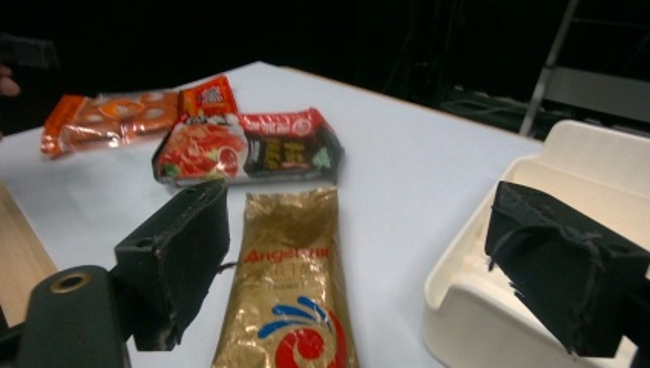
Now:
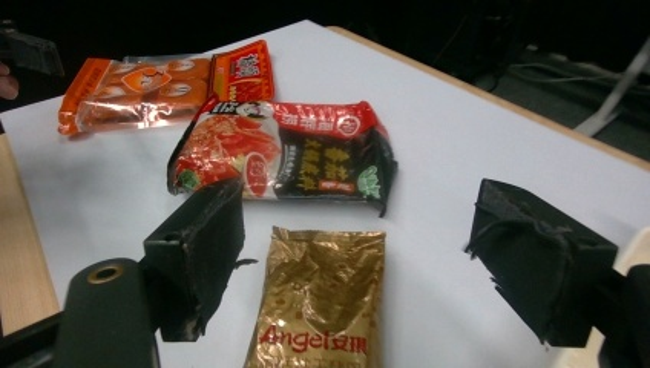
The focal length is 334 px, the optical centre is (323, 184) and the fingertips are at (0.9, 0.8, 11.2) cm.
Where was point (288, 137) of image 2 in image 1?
[253, 136]
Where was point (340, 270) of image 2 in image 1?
[304, 217]
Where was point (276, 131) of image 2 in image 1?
[242, 132]
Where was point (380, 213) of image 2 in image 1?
[333, 183]
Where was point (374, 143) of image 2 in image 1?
[323, 134]
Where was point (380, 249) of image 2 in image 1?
[334, 201]
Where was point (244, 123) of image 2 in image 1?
[215, 128]
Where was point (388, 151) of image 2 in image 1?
[335, 140]
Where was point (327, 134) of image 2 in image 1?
[285, 134]
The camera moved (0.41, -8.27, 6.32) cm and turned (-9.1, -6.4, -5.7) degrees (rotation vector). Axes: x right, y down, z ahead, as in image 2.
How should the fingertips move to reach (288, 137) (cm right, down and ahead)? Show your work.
In image 1: (253, 136)
Lens distortion: small
Corrected for the turn = (253, 136) rotated by (9.1, 6.4, 5.7) degrees = (297, 76)
Parallax in y = 76 − 137 = -61 px
Pixels from centre = 76 − 184 = -108 px
Depth = (focal length × move down − pixels from centre × move ahead) ÷ parallax = (334 × (-8.27) − (-108) × 6.32) ÷ (-61) = (-2762.18 − (-682.56)) ÷ (-61) = -2079.62 ÷ (-61) = 34.1 cm
Right of the camera = (x − centre x) × depth ÷ focal length = (288 − 323) × 34.1 ÷ 334 = -3.6 cm
Down from the camera = (y − centre y) × depth ÷ focal length = (137 − 184) × 34.1 ÷ 334 = -4.8 cm
Offset = (right, down, depth) − fingertips = (-3.6, -4.8, 34.1) − (0.9, 0.8, 11.2) = (-4.5, -5.6, 22.9) cm
Would closing now pinch that exact spot? no
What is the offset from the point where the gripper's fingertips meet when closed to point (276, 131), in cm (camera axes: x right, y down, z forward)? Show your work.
In image 1: (242, 132)
Lens distortion: small
Corrected for the turn = (242, 132) rotated by (9.1, 6.4, 5.7) degrees = (287, 71)
Parallax in y = 71 − 131 = -60 px
Pixels from centre = 71 − 184 = -113 px
Depth = (focal length × move down − pixels from centre × move ahead) ÷ parallax = (334 × (-8.27) − (-113) × 6.32) ÷ (-60) = (-2762.18 − (-714.16)) ÷ (-60) = -2048.02 ÷ (-60) = 34.1 cm
Right of the camera = (x − centre x) × depth ÷ focal length = (276 − 323) × 34.1 ÷ 334 = -4.8 cm
Down from the camera = (y − centre y) × depth ÷ focal length = (131 − 184) × 34.1 ÷ 334 = -5.4 cm
Offset = (right, down, depth) − fingertips = (-4.8, -5.4, 34.1) − (0.9, 0.8, 11.2) = (-5.7, -6.2, 22.9) cm
Would closing now pinch that exact spot? no
